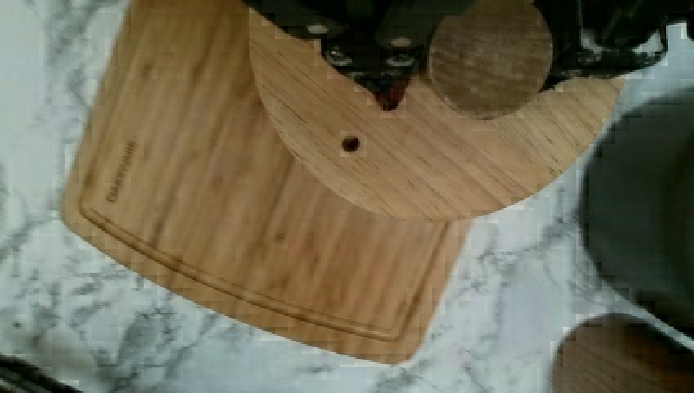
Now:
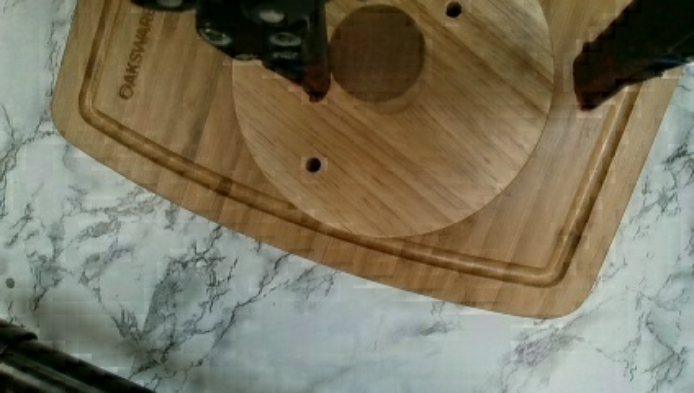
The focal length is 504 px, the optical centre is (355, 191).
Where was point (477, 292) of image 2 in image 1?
[347, 344]
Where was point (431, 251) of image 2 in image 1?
[317, 315]
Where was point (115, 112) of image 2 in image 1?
[103, 210]
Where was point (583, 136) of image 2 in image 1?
[415, 242]
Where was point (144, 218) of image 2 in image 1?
[120, 282]
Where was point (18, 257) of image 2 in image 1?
[24, 307]
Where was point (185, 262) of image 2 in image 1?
[147, 315]
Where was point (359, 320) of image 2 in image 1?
[270, 361]
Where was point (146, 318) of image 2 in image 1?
[117, 354]
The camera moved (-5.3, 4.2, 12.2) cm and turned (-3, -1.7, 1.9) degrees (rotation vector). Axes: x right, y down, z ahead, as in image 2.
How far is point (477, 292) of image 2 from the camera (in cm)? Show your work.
Same point in image 1: (347, 344)
Lens distortion: small
Without the rotation = (347, 344) rotated by (3, 1.7, -1.9) degrees = (367, 316)
Disparity in x = 367 - 477 = -110 px
Pixels from centre = 367 - 355 = 12 px
Depth = (focal length * move right - pixels from centre * move ahead) / disparity = (504 * (-5.3) - 12 * 12.2) / (-110) = (-2671.2 - 146.4) / (-110) = -2817.6 / (-110) = 25.6 cm
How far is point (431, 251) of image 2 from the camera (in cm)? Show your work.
Same point in image 1: (317, 315)
Lens distortion: small
Without the rotation = (317, 315) rotated by (3, 1.7, -1.9) degrees = (336, 288)
Disparity in x = 336 - 431 = -95 px
Pixels from centre = 336 - 355 = -19 px
Depth = (focal length * move right - pixels from centre * move ahead) / disparity = (504 * (-5.3) - (-19) * 12.2) / (-95) = (-2671.2 - (-231.8)) / (-95) = -2439.4 / (-95) = 25.7 cm
